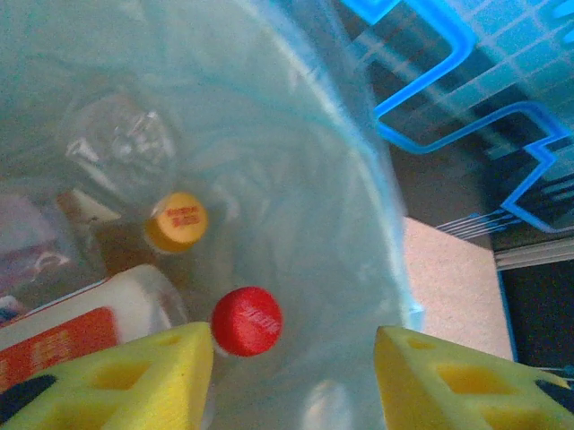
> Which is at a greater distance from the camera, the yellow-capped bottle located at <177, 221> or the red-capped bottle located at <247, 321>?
yellow-capped bottle
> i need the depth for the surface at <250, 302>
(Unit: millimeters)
157
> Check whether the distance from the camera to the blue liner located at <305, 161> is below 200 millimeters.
Yep
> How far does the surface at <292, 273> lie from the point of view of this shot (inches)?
6.7
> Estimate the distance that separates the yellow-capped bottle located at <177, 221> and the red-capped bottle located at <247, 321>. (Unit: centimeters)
6.7
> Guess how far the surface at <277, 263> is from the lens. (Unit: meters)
0.177
